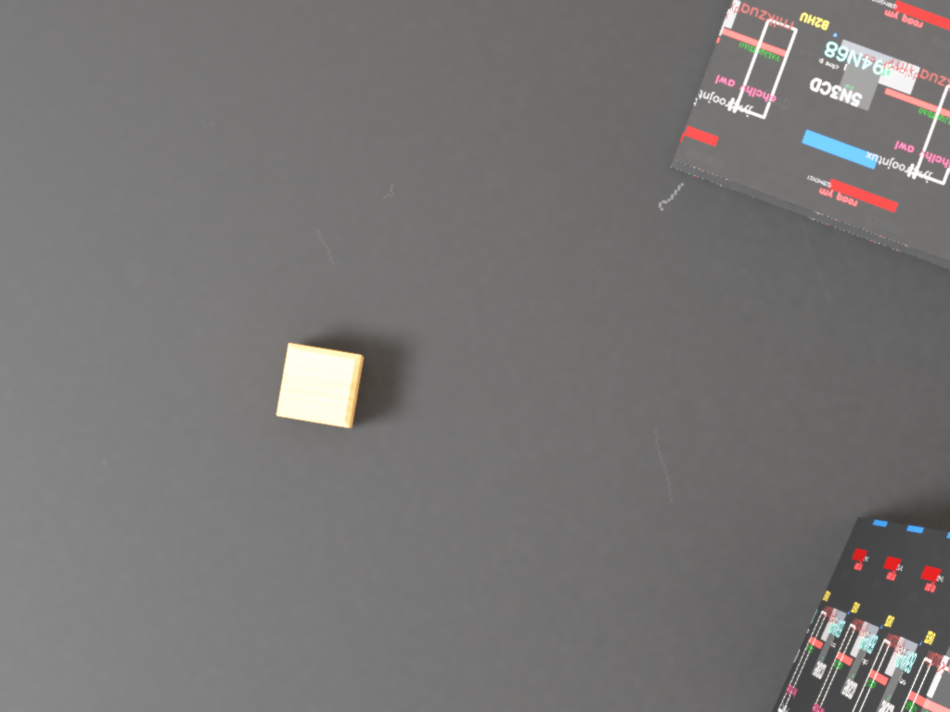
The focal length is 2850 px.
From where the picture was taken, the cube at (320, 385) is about 30.7 inches away.
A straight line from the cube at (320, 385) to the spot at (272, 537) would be 1.9 inches long.
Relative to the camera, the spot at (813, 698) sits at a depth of 28.9 inches.
